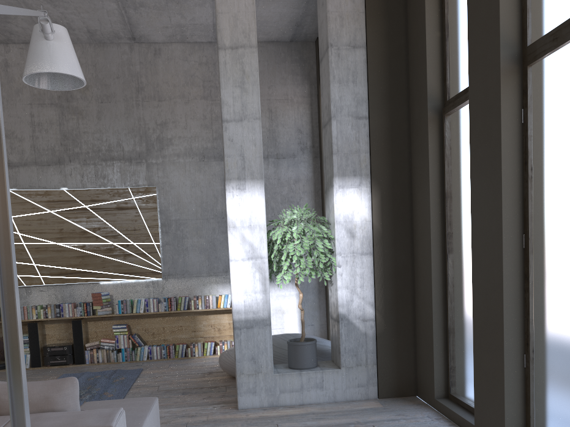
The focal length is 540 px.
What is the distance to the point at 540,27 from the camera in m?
3.99

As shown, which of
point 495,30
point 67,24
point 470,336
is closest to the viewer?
point 495,30

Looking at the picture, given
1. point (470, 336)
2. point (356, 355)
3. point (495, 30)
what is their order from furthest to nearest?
point (356, 355)
point (470, 336)
point (495, 30)

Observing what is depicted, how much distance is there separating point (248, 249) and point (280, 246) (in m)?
0.43

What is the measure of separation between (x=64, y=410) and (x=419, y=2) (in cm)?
495

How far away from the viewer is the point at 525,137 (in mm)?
4086

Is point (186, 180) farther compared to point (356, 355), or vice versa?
point (186, 180)

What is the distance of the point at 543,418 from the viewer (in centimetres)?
380

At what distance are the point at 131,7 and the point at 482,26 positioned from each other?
5205 mm

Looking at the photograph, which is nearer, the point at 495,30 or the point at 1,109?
the point at 1,109

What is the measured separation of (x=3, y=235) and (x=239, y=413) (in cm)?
383

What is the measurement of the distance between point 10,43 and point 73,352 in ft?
16.2

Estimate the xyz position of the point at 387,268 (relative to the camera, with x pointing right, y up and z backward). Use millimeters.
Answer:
(1114, -603, -5841)

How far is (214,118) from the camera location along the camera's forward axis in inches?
361

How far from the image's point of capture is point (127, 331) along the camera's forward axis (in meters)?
8.52

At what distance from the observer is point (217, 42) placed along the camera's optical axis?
19.1 ft

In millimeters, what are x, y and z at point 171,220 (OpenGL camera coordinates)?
(-1877, -122, -8961)

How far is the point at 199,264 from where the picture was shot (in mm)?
8955

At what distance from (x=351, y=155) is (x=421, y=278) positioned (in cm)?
150

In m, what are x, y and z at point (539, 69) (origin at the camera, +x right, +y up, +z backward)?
(1.78, 1.00, -4.00)

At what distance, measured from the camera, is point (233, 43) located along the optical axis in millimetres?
5824

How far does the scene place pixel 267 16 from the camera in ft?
27.7
